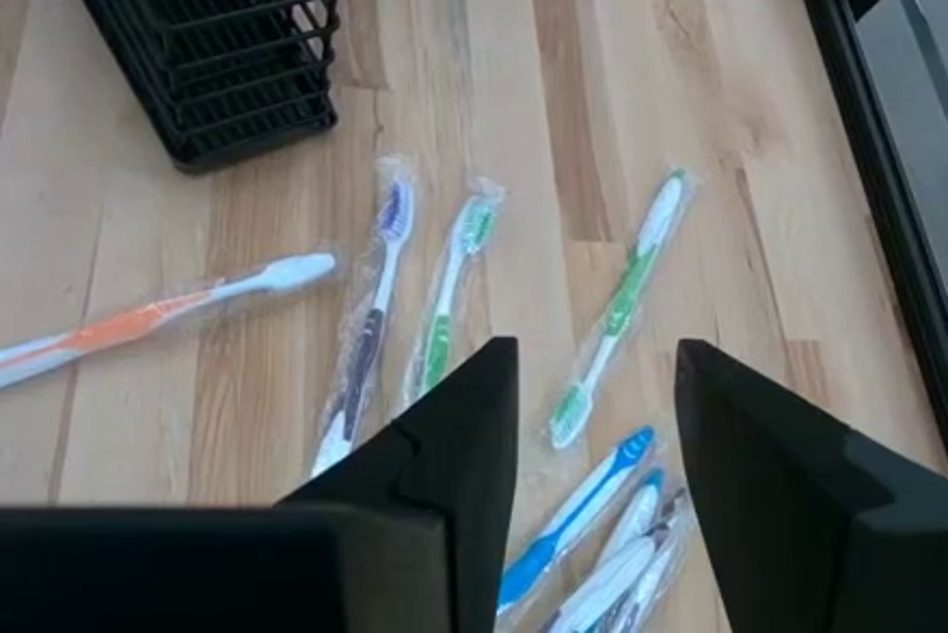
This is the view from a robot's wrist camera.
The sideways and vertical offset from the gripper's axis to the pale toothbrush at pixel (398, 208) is 0.077 metres to the left and 0.049 metres down.
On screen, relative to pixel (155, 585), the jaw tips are higher.
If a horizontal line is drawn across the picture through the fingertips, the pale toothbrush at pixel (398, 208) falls above it.
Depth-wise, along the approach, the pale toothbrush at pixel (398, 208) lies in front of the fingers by 0.234 metres.
